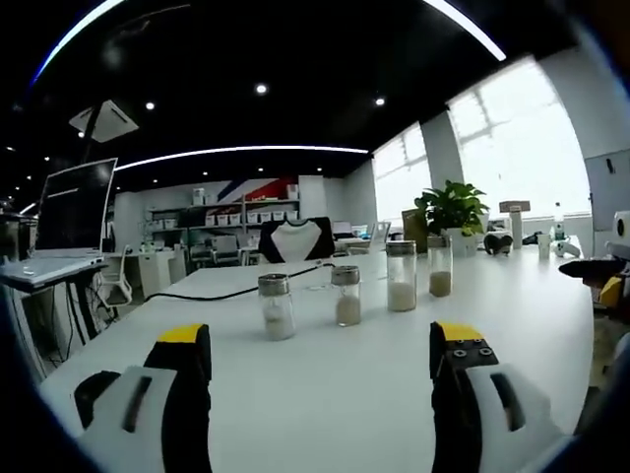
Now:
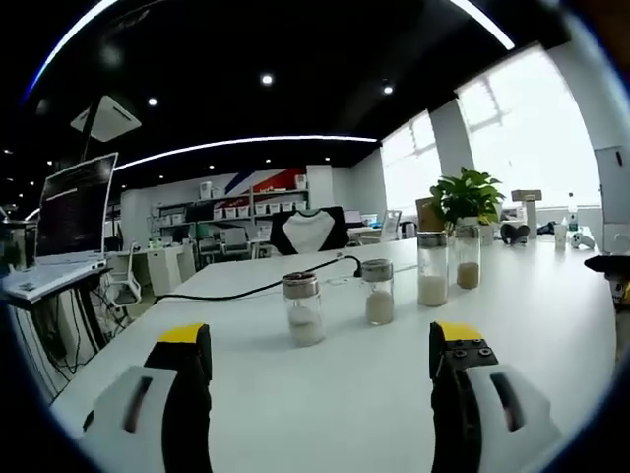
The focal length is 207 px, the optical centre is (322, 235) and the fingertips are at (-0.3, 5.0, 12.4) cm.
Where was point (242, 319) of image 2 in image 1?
[225, 318]
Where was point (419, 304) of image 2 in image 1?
[388, 308]
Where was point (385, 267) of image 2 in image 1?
[352, 272]
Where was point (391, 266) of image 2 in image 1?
[358, 271]
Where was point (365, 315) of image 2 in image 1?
[335, 317]
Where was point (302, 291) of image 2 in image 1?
[274, 289]
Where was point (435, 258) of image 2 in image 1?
[404, 266]
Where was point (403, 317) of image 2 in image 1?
[371, 320]
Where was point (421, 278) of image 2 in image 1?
[390, 284]
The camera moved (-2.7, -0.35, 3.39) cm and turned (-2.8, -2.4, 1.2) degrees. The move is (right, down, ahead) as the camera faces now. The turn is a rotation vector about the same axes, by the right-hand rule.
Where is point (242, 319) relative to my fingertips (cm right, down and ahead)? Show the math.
In image 1: (225, 318)
Lens distortion: too large to triangulate
Depth ≈ 31.5 cm
Right of the camera ≈ -13.6 cm
Down from the camera ≈ 14.4 cm
Offset = (right, down, depth) - fingertips = (-13.6, 14.4, 31.5) - (-0.3, 5.0, 12.4) = (-13.3, 9.4, 19.1) cm
Would closing now pinch that exact spot? no
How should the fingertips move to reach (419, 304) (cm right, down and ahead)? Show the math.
In image 1: (388, 308)
Lens distortion: too large to triangulate
Depth ≈ 31.0 cm
Right of the camera ≈ 16.6 cm
Down from the camera ≈ 11.6 cm
Offset = (right, down, depth) - fingertips = (16.6, 11.6, 31.0) - (-0.3, 5.0, 12.4) = (16.9, 6.6, 18.6) cm
Would closing now pinch that exact spot? no
